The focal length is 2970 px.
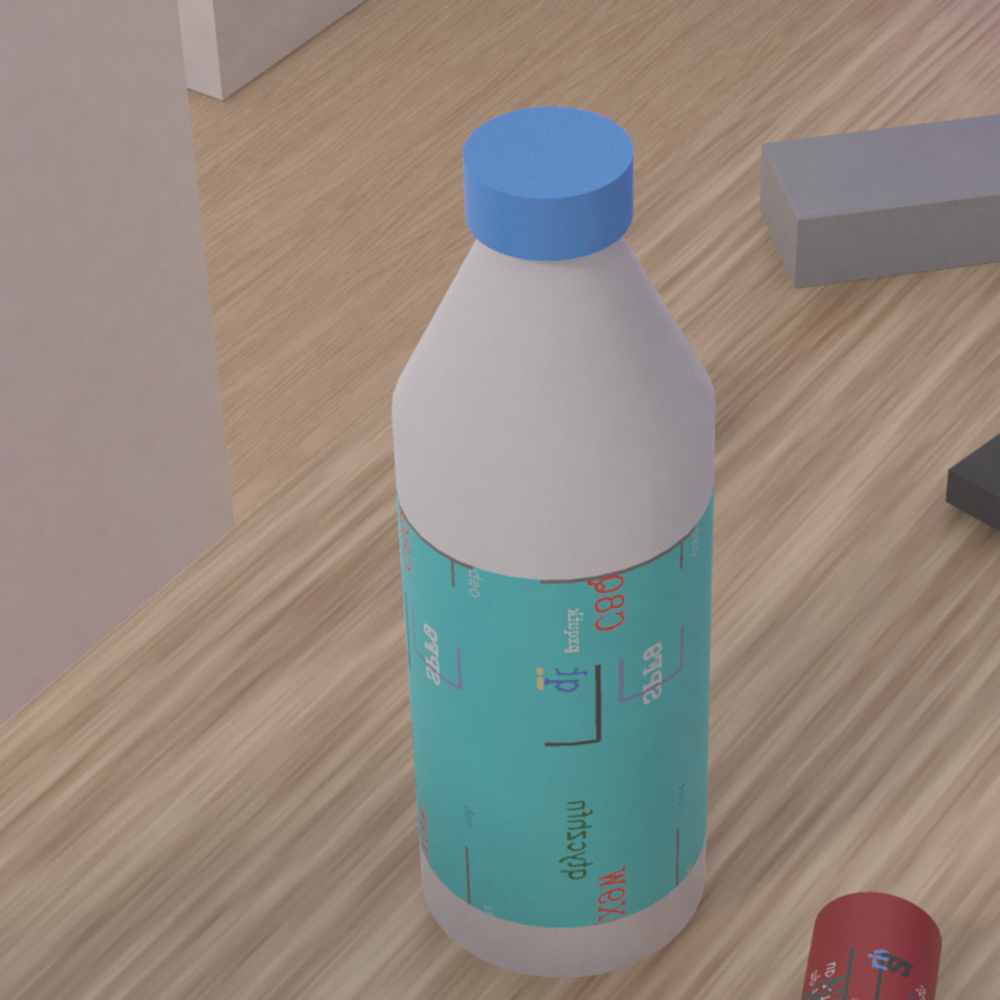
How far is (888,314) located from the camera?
31.10 inches

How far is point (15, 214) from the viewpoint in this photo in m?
1.171

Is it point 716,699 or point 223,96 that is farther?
point 223,96

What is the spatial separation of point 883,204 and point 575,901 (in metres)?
0.263

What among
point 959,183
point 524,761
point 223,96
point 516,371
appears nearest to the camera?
point 516,371

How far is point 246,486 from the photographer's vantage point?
2093 millimetres

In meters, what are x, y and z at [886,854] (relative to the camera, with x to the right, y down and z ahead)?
(0.083, 0.076, 0.637)

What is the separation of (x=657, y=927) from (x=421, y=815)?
54 millimetres

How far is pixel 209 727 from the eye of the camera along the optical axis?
673 mm

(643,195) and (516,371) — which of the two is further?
(643,195)

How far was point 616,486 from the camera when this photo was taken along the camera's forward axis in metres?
0.534

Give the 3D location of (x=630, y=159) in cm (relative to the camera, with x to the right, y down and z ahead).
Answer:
(2.3, -5.9, 51.9)

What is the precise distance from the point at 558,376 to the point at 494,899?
5.03 inches

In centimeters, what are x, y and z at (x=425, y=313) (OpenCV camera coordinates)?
(-5.6, -14.1, 224.9)

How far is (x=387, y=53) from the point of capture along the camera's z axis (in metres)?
2.549

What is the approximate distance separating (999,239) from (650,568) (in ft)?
0.939

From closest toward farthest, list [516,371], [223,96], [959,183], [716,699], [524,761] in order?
[516,371] < [524,761] < [716,699] < [959,183] < [223,96]

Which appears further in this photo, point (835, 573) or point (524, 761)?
point (835, 573)

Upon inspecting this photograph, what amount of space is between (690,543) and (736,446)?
0.639 feet

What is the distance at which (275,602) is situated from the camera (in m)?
0.706

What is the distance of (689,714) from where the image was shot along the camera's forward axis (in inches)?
23.00

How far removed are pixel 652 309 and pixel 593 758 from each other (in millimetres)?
92

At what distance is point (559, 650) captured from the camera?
1.821 feet
